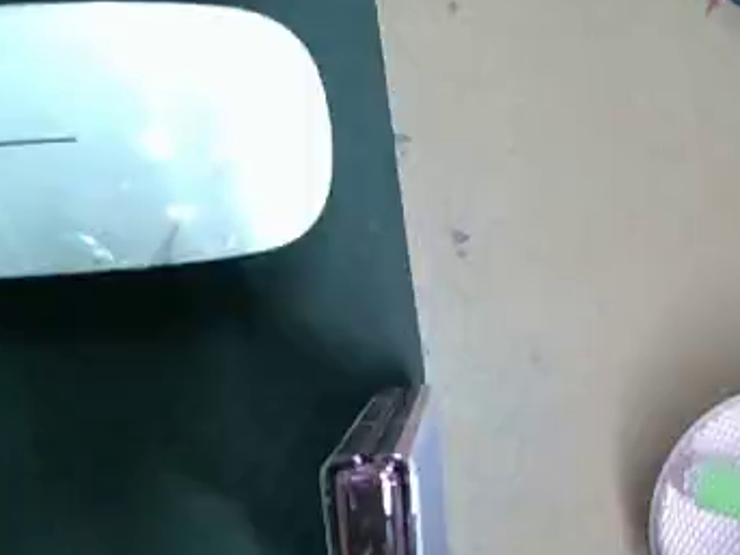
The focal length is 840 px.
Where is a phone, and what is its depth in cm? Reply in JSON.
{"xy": [382, 480], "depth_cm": 12.2}
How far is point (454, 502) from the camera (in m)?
0.25
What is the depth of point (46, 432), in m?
0.21
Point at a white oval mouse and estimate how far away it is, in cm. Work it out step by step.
Pixel: (42, 137)
Edge pixels: (60, 4), (79, 271)
Span in pixels = sqrt((79 - 60)**2 + (271 - 4)**2) = 268 px
True span ~ 5.6 cm
Depth = focal length * true span / span in pixels = 840 * 5.6 / 268 = 17.6 cm
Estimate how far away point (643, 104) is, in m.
0.24
